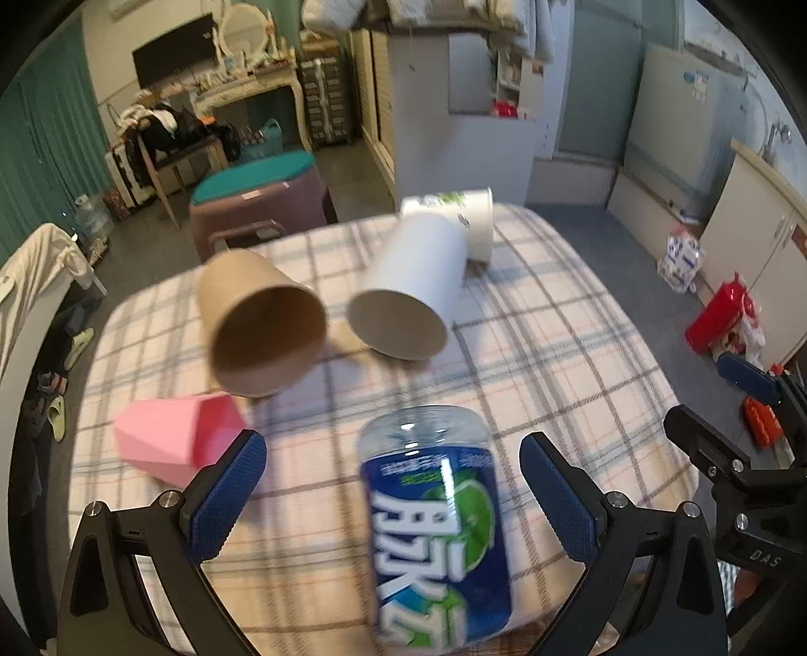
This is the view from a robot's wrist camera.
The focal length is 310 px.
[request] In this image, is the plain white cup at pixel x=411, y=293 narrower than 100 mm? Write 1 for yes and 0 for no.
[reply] 1
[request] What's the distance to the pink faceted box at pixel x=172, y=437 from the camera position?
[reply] 13.7 cm or so.
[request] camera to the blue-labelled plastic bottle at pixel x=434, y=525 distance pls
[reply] About 10.6 cm.
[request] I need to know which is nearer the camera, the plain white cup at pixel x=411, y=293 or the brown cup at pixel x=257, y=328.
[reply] The plain white cup, I think.
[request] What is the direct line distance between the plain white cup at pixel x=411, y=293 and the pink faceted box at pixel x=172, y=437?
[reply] About 16.2 cm apart.
